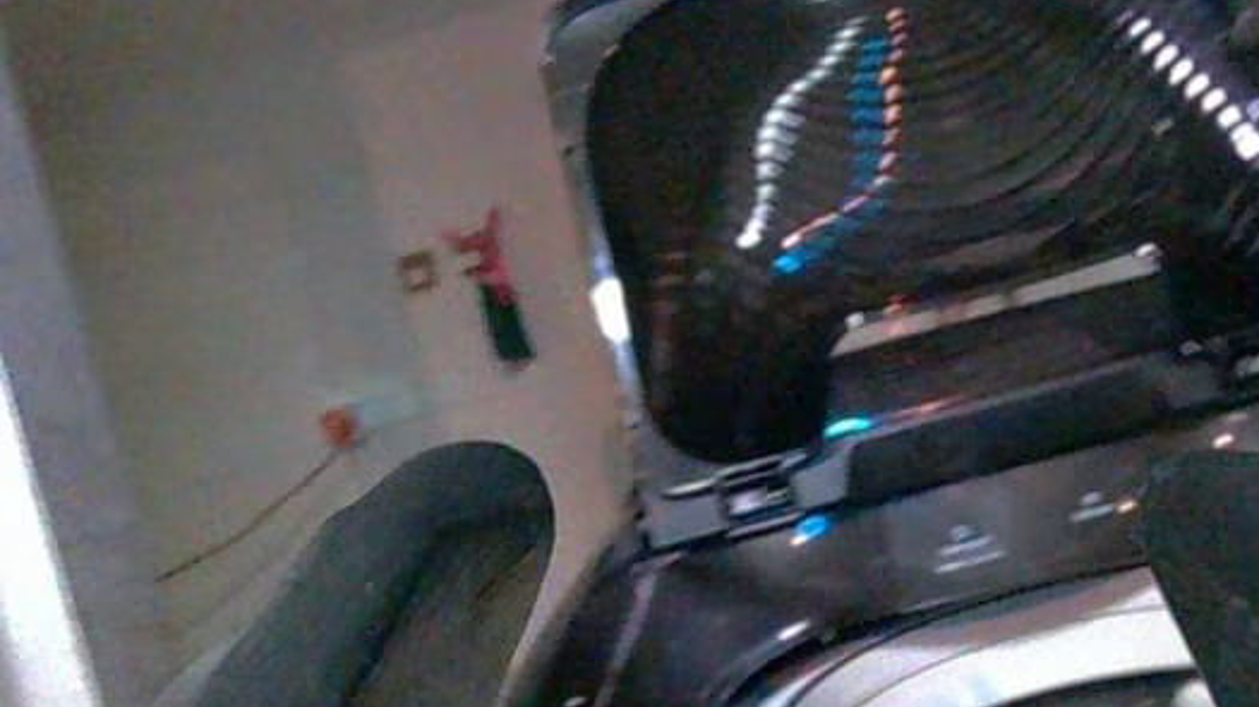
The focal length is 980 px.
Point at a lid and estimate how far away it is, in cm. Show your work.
Location: (907, 101)
Edge pixels: (595, 283), (1221, 46)
Size in pixels = √((1221 − 595)² + (283 − 46)²) = 669 px
True size ≈ 47.8 cm
Distance from the camera = focal length × true size / size in pixels = 980 × 47.8 / 669 = 70.0 cm
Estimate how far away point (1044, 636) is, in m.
0.715
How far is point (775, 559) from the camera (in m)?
0.724
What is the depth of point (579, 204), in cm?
70.8
